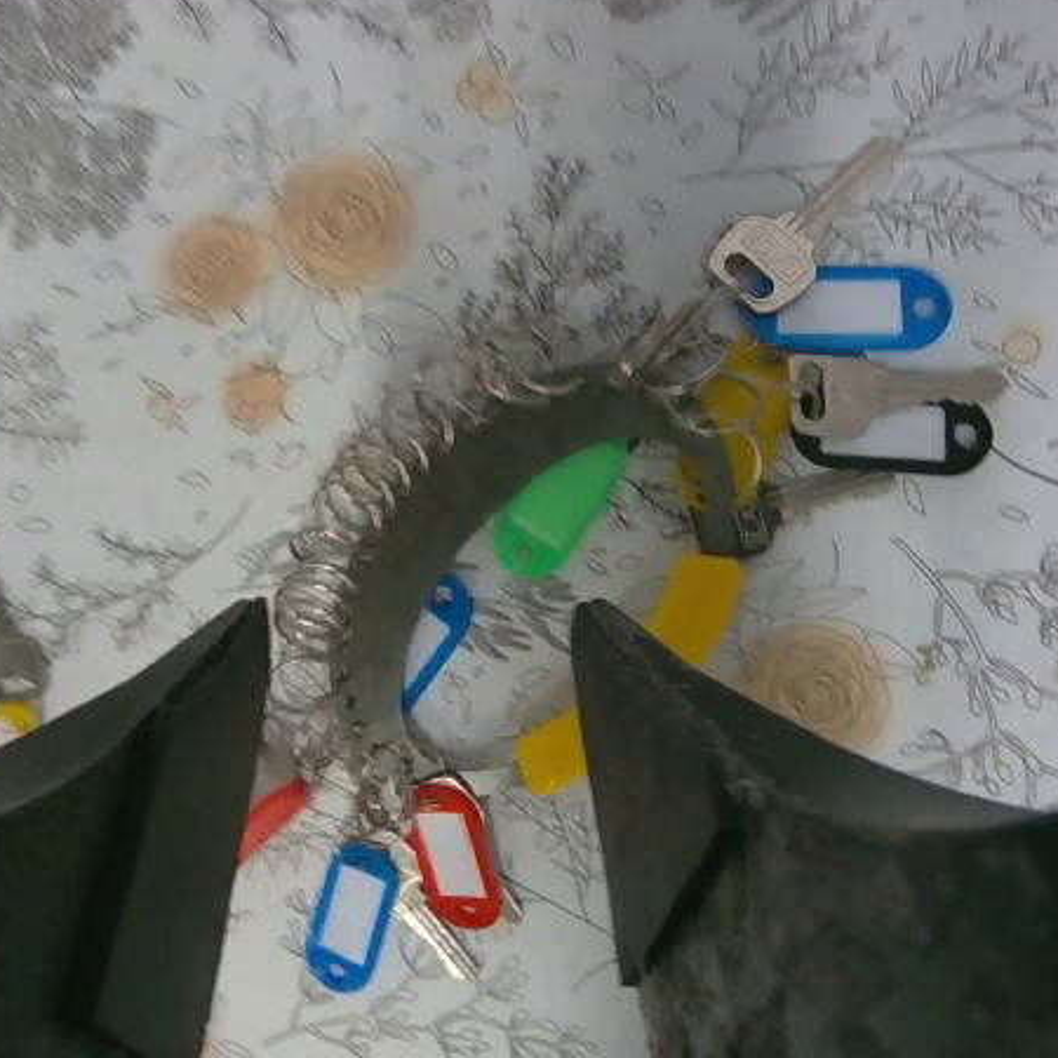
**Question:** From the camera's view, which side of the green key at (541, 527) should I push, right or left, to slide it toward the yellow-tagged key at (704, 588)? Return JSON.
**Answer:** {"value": "left"}

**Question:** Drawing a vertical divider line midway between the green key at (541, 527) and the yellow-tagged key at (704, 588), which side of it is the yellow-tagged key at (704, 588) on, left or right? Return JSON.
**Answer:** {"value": "right"}

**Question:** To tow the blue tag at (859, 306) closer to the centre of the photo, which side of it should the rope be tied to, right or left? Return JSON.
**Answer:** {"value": "left"}

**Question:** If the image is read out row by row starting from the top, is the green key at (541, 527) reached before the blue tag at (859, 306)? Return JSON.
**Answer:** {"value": "no"}

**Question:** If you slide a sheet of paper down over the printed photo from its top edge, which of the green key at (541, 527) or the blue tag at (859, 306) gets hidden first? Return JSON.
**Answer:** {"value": "the blue tag"}

